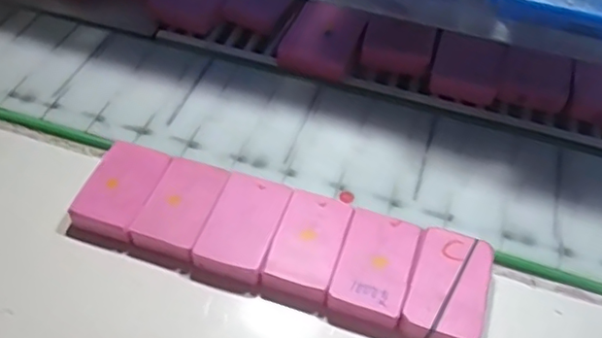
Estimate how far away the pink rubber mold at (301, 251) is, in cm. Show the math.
Edges: (323, 196), (288, 305)
Real size: about 7.3 cm
Size in pixels = sqrt((323 - 288)^2 + (305 - 196)^2) = 114 px
Focal length: about 590 px
Depth = focal length * real size / size in pixels = 590 * 7.3 / 114 = 37.8 cm
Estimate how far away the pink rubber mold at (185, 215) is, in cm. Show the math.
Edges: (197, 162), (156, 251)
Real size: about 6.6 cm
Size in pixels = sqrt((197 - 156)^2 + (251 - 162)^2) = 98 px
Depth = focal length * real size / size in pixels = 590 * 6.6 / 98 = 39.7 cm
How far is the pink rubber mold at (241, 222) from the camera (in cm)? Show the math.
Edges: (258, 178), (220, 275)
Real size: about 6.8 cm
Size in pixels = sqrt((258 - 220)^2 + (275 - 178)^2) = 104 px
Depth = focal length * real size / size in pixels = 590 * 6.8 / 104 = 38.6 cm
